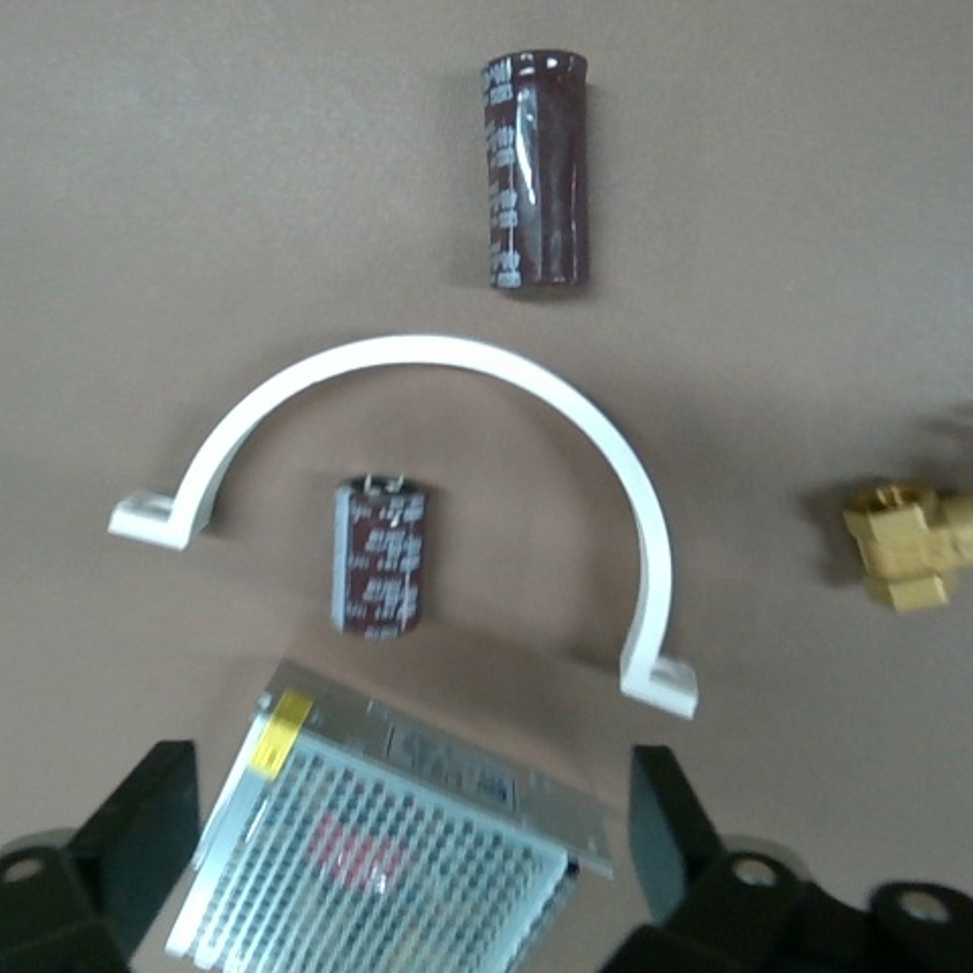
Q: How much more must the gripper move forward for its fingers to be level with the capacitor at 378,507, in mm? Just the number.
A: 81
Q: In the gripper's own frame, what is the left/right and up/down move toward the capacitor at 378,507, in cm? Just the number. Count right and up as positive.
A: -1.6, 5.1
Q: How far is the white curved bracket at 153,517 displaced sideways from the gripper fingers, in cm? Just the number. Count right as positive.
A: -8.8
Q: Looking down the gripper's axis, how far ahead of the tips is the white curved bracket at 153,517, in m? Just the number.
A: 0.087
